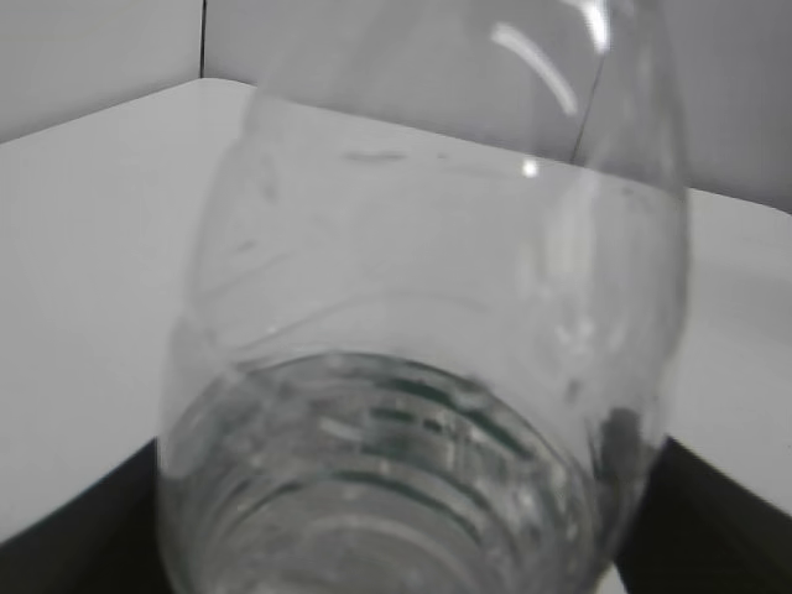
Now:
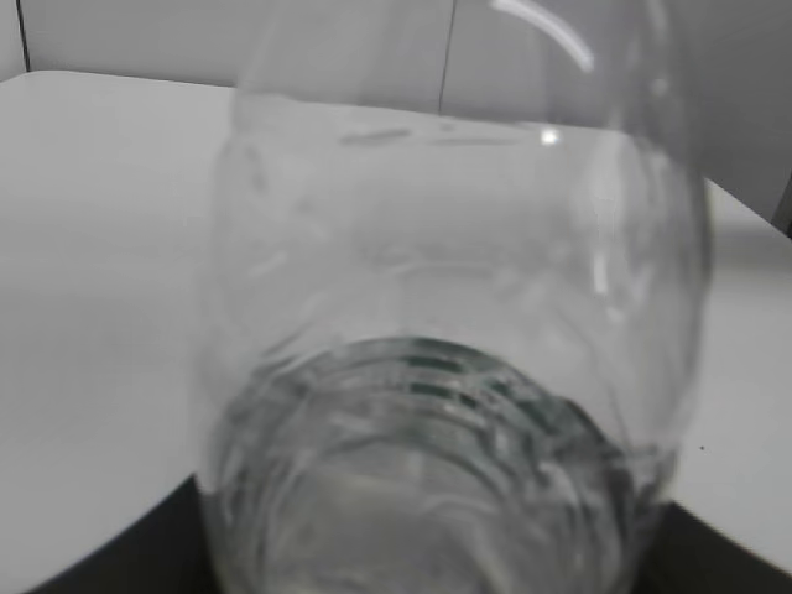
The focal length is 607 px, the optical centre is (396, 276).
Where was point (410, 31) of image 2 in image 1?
[558, 88]
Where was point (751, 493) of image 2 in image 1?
out of view
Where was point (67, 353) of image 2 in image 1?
[230, 349]
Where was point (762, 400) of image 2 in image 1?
out of view
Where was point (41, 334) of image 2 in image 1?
[209, 328]
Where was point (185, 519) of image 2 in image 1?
on the gripper
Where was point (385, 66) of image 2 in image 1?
[527, 118]
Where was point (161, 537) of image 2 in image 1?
on the gripper
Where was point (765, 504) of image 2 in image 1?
out of view
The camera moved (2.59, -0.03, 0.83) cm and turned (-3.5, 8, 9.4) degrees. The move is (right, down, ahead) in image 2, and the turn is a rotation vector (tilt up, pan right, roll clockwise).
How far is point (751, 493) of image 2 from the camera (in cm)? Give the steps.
Same point in image 1: out of view, so can't triangulate
Depth by eye ≈ 20.2 cm
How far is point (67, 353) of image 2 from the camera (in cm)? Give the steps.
Same point in image 1: (230, 349)
Lens distortion: small
Corrected for the turn = (230, 349) rotated by (3.5, -8, -9.4) degrees = (149, 349)
Shift in x = 149 - 67 = 82 px
Pixels from centre = 149 - 396 = -247 px
Depth = (focal length · move right - pixels from centre · move ahead) / shift = (607 · 2.59 - (-247) · 0.83) / 82 = (1572.13 - (-205.01)) / 82 = 1777.14 / 82 = 21.7 cm
